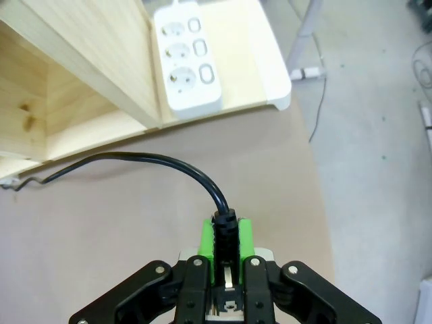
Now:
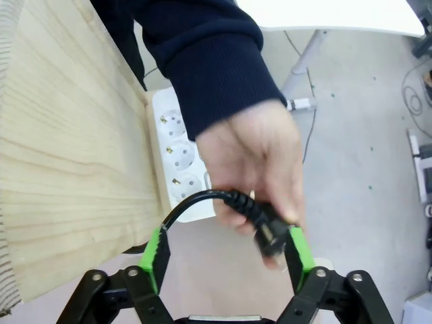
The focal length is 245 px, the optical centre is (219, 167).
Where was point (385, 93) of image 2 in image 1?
[395, 65]
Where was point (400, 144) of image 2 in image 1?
[412, 116]
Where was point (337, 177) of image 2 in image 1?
[349, 145]
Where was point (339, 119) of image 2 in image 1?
[350, 88]
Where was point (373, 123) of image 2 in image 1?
[384, 93]
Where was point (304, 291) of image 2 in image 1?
on the gripper
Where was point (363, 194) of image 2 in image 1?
[376, 164]
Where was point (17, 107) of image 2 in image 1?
out of view
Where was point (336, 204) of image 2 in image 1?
[349, 173]
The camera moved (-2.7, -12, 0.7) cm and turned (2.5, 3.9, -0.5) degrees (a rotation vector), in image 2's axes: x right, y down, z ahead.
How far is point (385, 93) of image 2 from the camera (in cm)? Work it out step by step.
In image 1: (395, 65)
Lens distortion: too large to triangulate
Estimated depth: about 139.3 cm
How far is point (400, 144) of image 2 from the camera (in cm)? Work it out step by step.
In image 1: (412, 116)
Lens distortion: too large to triangulate
Estimated depth: about 133.7 cm
